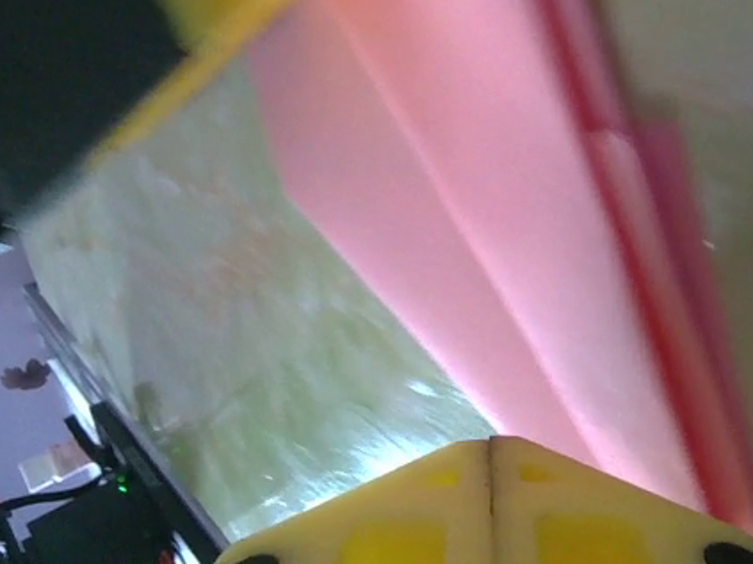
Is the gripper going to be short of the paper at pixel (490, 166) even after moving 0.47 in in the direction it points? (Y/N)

Y.

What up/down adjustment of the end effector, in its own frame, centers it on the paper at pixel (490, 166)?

Up: 1.3 in.

